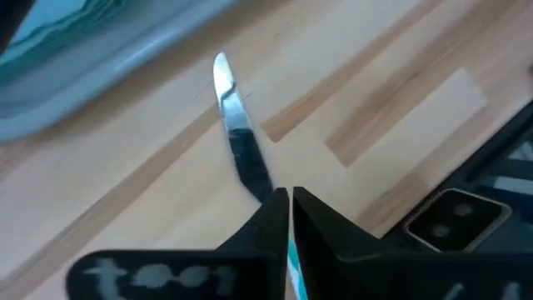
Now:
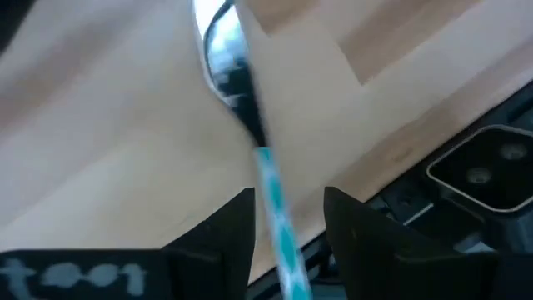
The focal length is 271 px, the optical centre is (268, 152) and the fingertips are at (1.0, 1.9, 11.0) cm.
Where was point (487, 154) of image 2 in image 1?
[446, 213]
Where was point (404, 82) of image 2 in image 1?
[377, 162]
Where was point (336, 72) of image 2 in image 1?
[326, 161]
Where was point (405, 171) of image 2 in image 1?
[390, 229]
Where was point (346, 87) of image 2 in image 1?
[335, 170]
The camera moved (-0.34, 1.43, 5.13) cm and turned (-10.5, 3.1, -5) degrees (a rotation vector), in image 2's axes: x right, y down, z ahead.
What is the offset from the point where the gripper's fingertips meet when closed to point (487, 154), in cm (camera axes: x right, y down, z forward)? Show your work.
Same point in image 1: (446, 213)
Lens distortion: small
Without the rotation = (446, 213) rotated by (10.5, -3.1, 5) degrees = (418, 175)
Shift in x = 418 - 487 = -69 px
Pixels from centre = 418 - 268 = 150 px
Depth = (focal length * move right - pixels from centre * move ahead) / shift = (271 * (-0.34) - 150 * 5.13) / (-69) = (-92.14 - 769.5) / (-69) = -861.64 / (-69) = 12.5 cm
Right of the camera: about 10.3 cm
Down from the camera: about 0.1 cm
Offset = (right, down, depth) - fingertips = (10.3, 0.1, 12.5) - (1.0, 1.9, 11.0) = (9.3, -1.8, 1.5) cm
Between the fingers? no
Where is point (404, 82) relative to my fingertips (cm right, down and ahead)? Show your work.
Same point in image 1: (377, 162)
Lens distortion: small
Without the rotation = (377, 162) rotated by (10.5, -3.1, 5) degrees = (362, 121)
Shift in x = 362 - 404 = -42 px
Pixels from centre = 362 - 268 = 94 px
Depth = (focal length * move right - pixels from centre * move ahead) / shift = (271 * (-0.34) - 94 * 5.13) / (-42) = (-92.14 - 482.22) / (-42) = -574.36 / (-42) = 13.7 cm
Right of the camera = (x - centre x) * depth / focal length = (404 - 268) * 13.7 / 271 = 6.9 cm
Down from the camera = (y - centre y) * depth / focal length = (82 - 152) * 13.7 / 271 = -3.5 cm
Offset = (right, down, depth) - fingertips = (6.9, -3.5, 13.7) - (1.0, 1.9, 11.0) = (5.9, -5.4, 2.7) cm
Between the fingers? no
